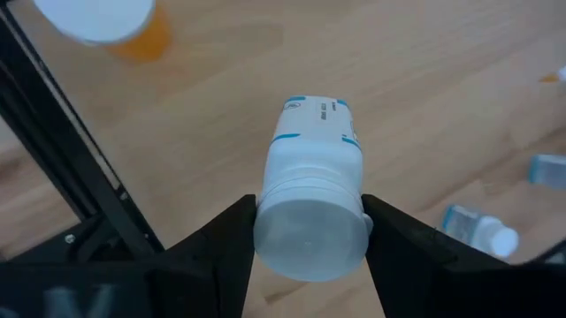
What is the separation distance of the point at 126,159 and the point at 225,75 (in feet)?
0.279

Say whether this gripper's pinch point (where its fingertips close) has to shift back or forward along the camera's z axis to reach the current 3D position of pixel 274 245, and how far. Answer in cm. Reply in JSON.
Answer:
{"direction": "back", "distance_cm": 1.8}

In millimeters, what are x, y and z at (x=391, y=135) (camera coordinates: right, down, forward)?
(84, -20, 226)

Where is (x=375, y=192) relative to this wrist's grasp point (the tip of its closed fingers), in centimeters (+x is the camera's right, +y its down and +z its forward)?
(11.7, 2.4, 29.2)

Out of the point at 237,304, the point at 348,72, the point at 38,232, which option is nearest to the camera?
the point at 237,304

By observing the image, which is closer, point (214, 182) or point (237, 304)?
point (237, 304)

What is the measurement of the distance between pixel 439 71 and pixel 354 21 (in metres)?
0.081

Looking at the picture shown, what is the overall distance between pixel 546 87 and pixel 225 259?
0.577m

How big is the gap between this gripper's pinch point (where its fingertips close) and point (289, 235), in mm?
22

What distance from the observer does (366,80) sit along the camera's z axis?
0.214m

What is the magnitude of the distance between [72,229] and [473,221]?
0.490 m

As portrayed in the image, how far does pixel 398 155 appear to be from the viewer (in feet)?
0.756

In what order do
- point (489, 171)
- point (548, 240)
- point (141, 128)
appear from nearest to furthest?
point (141, 128)
point (489, 171)
point (548, 240)

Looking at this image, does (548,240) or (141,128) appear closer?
(141,128)

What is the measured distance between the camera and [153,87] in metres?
0.182

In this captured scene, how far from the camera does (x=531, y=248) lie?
19.25 inches

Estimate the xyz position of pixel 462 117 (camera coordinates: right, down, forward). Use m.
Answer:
(0.148, -0.036, 0.237)

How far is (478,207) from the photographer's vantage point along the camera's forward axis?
447 mm

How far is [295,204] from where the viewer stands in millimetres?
86

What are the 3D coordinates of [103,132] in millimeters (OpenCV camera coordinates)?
(-115, -18, 180)

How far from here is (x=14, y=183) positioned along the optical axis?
0.298 metres

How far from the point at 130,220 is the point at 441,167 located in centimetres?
41.0

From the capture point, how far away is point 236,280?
0.250ft

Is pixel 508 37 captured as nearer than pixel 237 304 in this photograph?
No

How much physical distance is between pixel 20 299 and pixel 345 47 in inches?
8.33

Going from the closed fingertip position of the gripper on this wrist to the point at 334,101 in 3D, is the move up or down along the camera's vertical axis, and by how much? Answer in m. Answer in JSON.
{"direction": "up", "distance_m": 0.048}

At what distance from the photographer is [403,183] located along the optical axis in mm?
410
